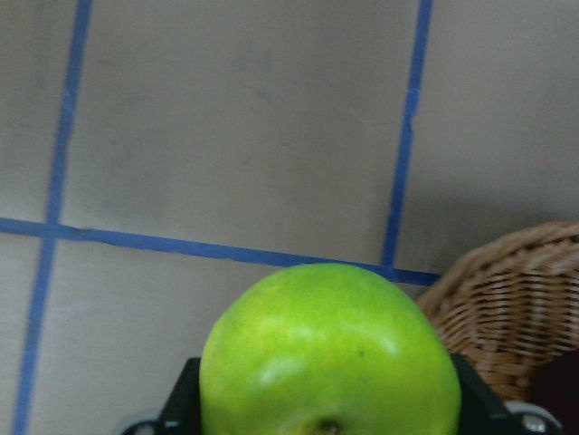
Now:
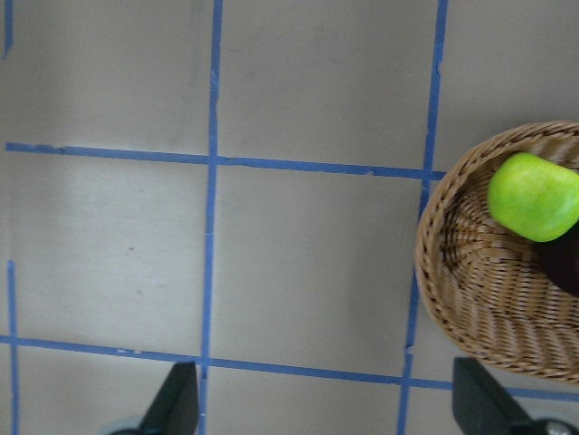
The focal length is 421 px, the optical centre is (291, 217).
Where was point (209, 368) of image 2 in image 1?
out of view
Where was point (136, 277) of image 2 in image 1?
out of view
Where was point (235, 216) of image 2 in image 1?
[81, 324]
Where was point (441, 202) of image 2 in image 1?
hidden
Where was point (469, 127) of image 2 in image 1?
[451, 211]
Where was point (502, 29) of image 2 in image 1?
[497, 79]
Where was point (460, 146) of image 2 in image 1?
[438, 237]
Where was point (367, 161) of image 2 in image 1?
[301, 250]
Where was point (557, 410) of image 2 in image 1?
out of view
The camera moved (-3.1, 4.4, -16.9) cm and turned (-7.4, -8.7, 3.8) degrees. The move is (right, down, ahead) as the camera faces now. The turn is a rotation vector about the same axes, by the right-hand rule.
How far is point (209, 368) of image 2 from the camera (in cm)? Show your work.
Match in image 1: out of view, so can't triangulate
Estimated depth ≈ 51.2 cm
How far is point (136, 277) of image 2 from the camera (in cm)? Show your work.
Match in image 1: out of view, so can't triangulate
Estimated depth ≈ 50.5 cm
